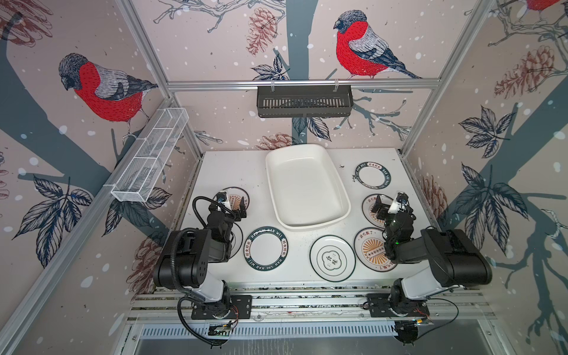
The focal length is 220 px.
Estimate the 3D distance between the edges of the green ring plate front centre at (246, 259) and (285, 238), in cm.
17.5
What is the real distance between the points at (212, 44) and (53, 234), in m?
0.757
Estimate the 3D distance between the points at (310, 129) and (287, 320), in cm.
86.5
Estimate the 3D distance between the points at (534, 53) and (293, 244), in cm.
94.6
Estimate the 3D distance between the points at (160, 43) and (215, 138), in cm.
49.1
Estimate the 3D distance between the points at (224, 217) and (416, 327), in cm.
73.2
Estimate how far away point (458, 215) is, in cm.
86.1
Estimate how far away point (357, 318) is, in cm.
72.8
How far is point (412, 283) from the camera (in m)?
0.609
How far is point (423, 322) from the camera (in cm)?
70.6
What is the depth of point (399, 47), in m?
0.856
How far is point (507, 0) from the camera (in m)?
0.660
